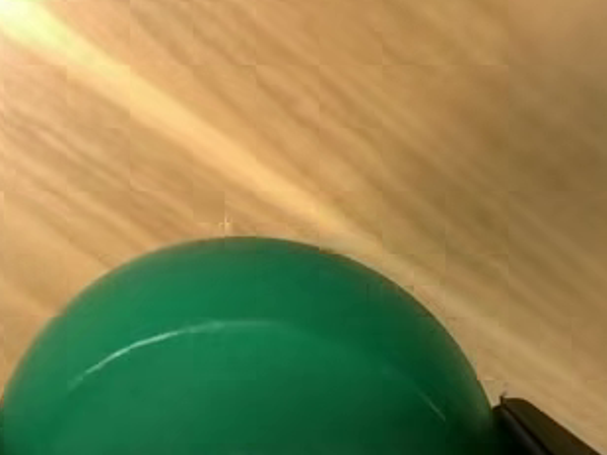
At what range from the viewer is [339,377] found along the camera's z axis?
79 mm

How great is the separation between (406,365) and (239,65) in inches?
6.22

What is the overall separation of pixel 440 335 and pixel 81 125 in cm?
16.4

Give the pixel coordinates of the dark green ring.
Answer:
(245, 355)

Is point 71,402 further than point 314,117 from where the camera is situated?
No

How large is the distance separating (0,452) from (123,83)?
157 millimetres

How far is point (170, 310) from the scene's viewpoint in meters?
0.079

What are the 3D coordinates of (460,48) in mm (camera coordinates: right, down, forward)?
(46, -54, 228)

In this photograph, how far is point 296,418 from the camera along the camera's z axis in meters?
0.080

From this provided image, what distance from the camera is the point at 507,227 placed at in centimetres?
24.7

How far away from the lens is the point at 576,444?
82 millimetres

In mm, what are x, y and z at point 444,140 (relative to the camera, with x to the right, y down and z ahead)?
(43, -27, 237)

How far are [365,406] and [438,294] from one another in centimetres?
17.5

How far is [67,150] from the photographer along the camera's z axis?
227 mm

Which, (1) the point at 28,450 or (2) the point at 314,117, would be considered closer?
(1) the point at 28,450

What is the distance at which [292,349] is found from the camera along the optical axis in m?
0.078

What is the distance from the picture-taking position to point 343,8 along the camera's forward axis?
222 mm
